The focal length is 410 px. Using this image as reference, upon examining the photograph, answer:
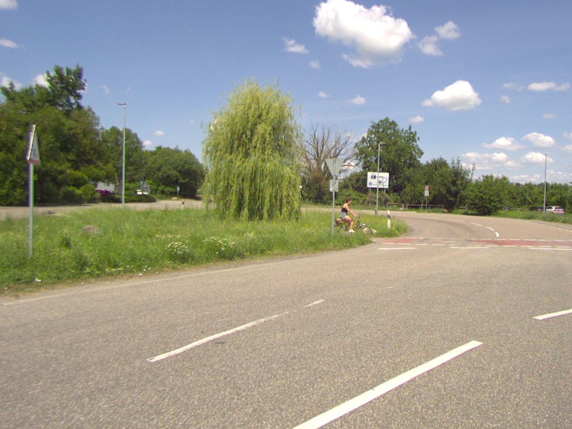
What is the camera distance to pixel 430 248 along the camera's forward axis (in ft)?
46.2

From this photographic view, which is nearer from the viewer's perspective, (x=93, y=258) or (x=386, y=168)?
(x=93, y=258)

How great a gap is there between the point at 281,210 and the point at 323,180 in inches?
1674

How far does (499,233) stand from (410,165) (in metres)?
51.6

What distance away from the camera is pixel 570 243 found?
15.8 meters

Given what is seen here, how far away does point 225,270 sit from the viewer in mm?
9478

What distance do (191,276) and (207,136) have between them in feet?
70.7

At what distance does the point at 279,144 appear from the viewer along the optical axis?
2878cm

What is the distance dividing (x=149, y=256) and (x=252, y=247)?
10.2ft

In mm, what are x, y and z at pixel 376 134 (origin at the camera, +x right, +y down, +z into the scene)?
(15687, -13280, 69566)

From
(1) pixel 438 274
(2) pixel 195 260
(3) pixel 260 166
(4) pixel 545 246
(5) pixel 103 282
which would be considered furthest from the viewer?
(3) pixel 260 166

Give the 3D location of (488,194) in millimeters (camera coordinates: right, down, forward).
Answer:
(20767, -1997, 40565)

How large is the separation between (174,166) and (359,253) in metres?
73.8

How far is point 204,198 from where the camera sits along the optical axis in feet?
91.8

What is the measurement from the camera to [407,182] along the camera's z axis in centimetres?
6776

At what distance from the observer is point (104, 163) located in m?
58.5

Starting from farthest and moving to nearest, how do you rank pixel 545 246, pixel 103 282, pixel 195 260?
1. pixel 545 246
2. pixel 195 260
3. pixel 103 282

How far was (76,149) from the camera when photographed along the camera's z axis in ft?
158

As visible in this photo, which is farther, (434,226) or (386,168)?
(386,168)

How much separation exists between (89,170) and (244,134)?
95.3ft

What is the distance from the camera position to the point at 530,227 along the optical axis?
82.6 ft

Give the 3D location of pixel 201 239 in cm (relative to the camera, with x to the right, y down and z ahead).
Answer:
(-227, 64, 1146)

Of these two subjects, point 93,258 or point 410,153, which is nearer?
point 93,258
